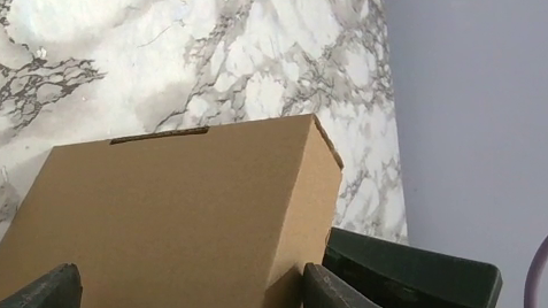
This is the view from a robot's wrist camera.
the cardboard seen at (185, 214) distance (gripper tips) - 2 centimeters.
